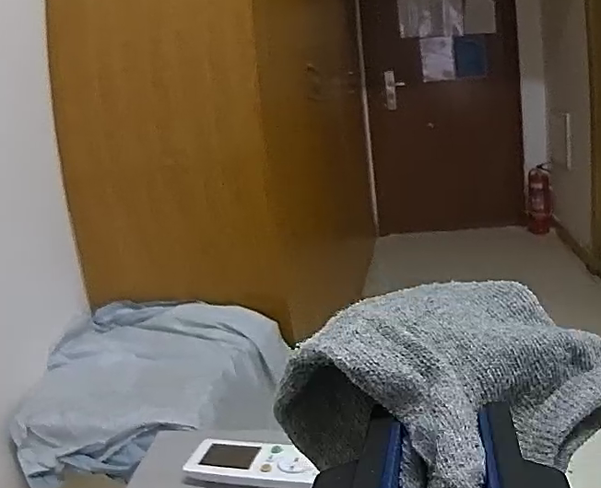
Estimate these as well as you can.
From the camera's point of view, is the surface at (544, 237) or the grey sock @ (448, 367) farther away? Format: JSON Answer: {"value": "surface at (544, 237)"}
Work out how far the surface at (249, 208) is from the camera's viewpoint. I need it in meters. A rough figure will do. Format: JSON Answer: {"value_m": 1.4}
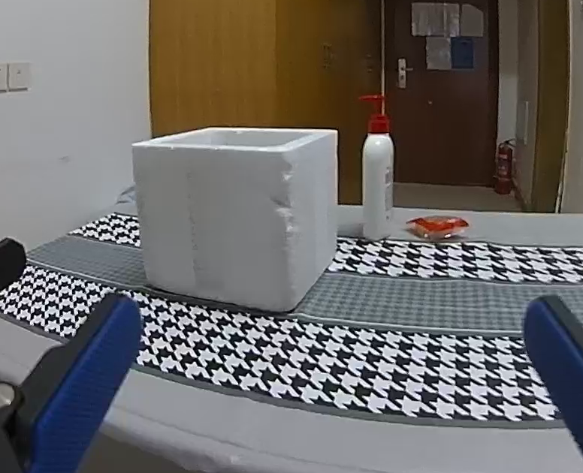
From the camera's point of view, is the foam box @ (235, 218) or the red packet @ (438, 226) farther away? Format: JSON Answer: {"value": "red packet"}
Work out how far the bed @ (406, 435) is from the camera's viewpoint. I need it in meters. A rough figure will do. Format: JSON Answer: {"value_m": 0.3}
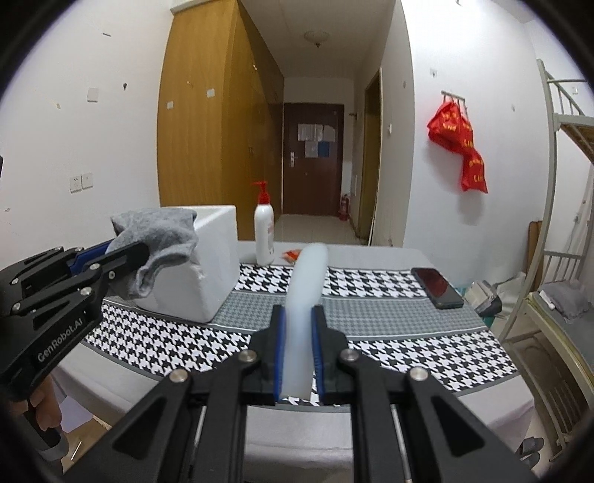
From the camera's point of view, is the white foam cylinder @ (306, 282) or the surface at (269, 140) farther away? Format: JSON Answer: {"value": "surface at (269, 140)"}
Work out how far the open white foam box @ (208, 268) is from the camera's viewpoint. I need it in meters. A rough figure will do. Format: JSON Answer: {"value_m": 0.3}
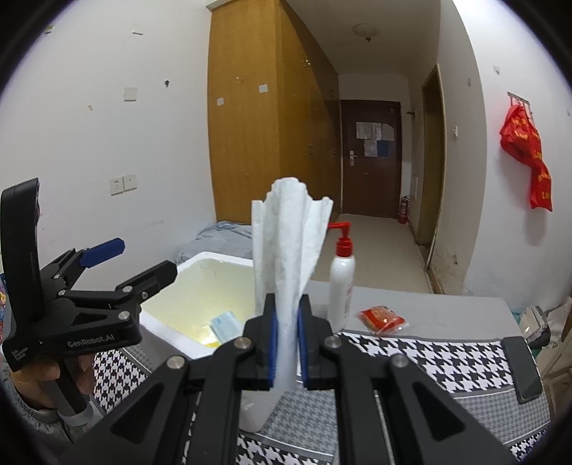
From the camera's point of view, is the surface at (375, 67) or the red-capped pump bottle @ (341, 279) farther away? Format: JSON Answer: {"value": "surface at (375, 67)"}
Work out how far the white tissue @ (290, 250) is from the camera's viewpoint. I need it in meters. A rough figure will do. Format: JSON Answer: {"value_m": 0.1}
